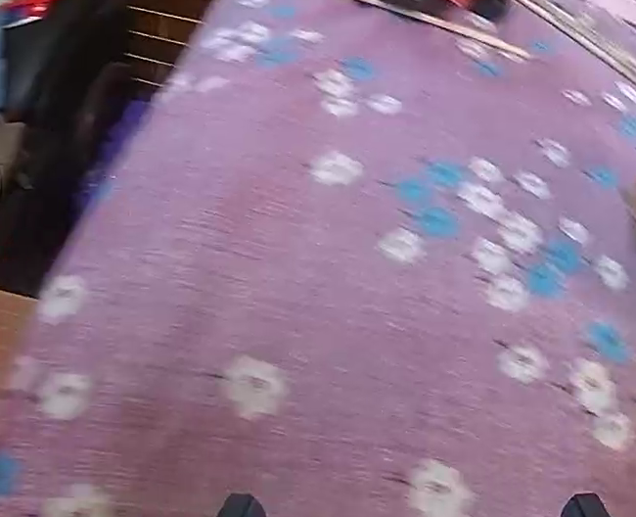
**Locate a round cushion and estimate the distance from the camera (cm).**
not found

